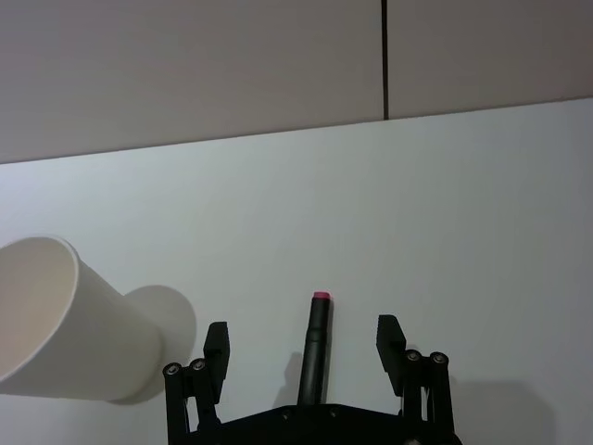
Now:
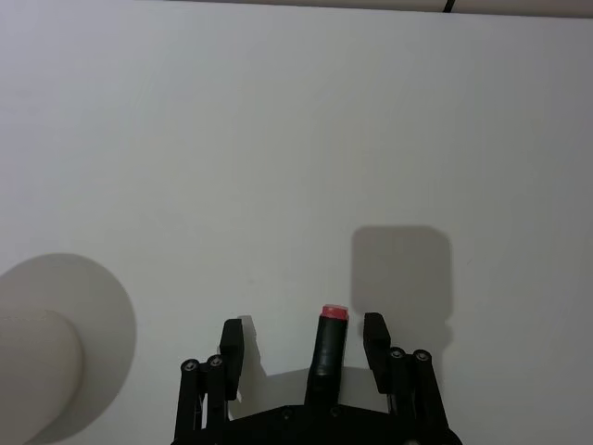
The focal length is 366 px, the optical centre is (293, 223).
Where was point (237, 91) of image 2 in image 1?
[254, 188]
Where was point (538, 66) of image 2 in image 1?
[437, 147]
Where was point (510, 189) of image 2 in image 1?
[428, 219]
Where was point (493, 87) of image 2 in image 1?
[410, 163]
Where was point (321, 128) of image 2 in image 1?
[305, 201]
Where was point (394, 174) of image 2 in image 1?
[352, 221]
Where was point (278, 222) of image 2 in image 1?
[281, 258]
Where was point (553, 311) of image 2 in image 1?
[468, 290]
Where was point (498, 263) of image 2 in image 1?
[426, 264]
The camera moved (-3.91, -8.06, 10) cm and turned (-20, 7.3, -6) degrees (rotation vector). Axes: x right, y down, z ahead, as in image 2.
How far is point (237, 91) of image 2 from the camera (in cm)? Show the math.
Match in image 1: (254, 188)
Lens distortion: small
Corrected for the turn = (254, 188) rotated by (20, -7.3, 6) degrees = (210, 39)
Shift in y = 39 - 91 = -52 px
Pixels from centre = 39 - 223 = -184 px
Depth = (focal length · move down - pixels from centre · move ahead) / shift = (366 · (-8.06) - (-184) · 10) / (-52) = (-2949.96 - (-1840)) / (-52) = -1109.96 / (-52) = 21.3 cm
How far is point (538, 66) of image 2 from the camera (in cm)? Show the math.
Match in image 1: (437, 147)
Lens distortion: small
Corrected for the turn = (437, 147) rotated by (20, -7.3, 6) degrees = (416, 20)
Shift in x = 416 - 538 = -122 px
Pixels from centre = 416 - 293 = 123 px
Depth = (focal length · move right - pixels from centre · move ahead) / shift = (366 · (-3.91) - 123 · 10) / (-122) = (-1431.06 - 1230) / (-122) = -2661.06 / (-122) = 21.8 cm
